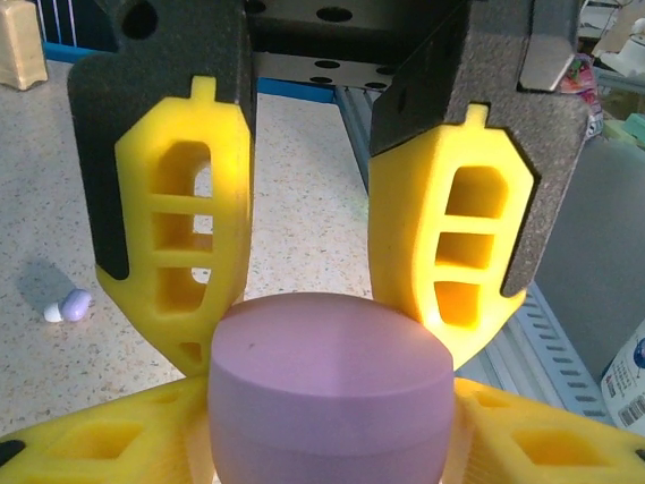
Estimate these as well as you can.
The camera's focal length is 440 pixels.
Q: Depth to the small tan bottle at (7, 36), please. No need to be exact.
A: 42 cm.
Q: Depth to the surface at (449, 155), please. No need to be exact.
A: 7 cm.
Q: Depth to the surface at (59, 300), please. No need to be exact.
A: 28 cm.
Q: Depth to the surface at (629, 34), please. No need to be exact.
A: 109 cm.
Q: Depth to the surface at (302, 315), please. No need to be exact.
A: 8 cm.
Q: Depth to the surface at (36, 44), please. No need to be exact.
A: 45 cm.
